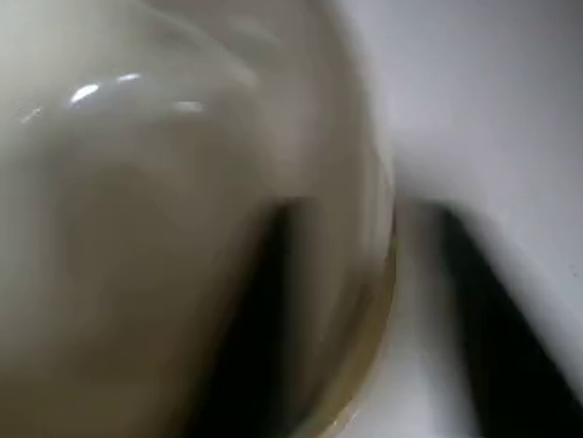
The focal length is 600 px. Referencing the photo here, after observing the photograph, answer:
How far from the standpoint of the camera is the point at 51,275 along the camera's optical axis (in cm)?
17.4

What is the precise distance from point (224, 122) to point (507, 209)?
91 millimetres

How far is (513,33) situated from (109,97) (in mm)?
130

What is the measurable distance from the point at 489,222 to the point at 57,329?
0.434 ft

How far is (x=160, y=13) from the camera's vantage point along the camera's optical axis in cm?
16.5

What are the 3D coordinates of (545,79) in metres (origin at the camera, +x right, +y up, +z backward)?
(0.083, 0.045, -0.189)

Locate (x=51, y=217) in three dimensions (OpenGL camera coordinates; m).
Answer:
(-0.070, 0.000, -0.179)

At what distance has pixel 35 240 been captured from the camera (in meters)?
0.177

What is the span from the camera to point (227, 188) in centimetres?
17.2

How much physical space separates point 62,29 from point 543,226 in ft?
0.498

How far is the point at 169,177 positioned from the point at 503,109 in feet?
0.353

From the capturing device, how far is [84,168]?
0.181 m

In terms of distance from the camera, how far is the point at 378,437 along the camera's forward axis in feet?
0.575

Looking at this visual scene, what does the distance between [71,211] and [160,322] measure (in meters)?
0.043

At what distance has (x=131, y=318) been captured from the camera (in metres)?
0.171

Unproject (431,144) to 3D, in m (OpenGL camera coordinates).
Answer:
(0.046, 0.024, -0.191)

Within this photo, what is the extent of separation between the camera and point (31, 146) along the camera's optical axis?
18.0 centimetres

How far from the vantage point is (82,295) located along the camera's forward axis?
17.4 centimetres
